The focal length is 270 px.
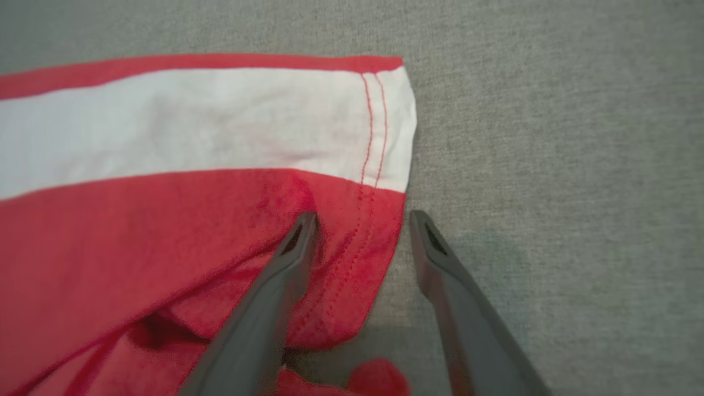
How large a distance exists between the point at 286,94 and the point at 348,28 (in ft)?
0.135

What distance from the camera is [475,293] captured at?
0.233 feet

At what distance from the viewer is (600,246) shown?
0.277 ft

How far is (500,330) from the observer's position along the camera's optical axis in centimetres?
6.3

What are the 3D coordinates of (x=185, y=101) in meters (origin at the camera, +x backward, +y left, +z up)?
(-0.123, 0.077, 0.044)

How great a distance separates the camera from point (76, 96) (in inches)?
5.41

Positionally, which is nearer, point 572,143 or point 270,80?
point 572,143

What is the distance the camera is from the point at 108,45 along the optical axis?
16.2cm

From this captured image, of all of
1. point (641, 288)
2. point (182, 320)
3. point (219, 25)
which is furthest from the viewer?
point (219, 25)

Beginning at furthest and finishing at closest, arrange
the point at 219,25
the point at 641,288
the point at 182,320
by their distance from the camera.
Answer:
the point at 219,25 → the point at 182,320 → the point at 641,288

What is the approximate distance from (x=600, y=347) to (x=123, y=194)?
190 mm

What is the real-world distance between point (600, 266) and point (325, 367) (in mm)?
99

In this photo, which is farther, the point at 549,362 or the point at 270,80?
the point at 270,80

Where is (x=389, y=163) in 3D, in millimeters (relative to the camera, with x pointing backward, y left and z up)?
(-102, -14, 13)

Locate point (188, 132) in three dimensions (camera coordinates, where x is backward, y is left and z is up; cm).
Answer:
(-12.3, 7.4, 2.9)

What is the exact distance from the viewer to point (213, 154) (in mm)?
120

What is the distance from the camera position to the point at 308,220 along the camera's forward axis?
0.100 m

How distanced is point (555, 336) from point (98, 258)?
0.177 m

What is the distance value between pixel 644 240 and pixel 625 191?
0.016 meters

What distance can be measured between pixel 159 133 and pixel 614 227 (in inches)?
7.19

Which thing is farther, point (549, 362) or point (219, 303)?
point (219, 303)

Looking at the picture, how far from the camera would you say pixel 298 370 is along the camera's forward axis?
10.1 centimetres

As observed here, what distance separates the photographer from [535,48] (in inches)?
3.91
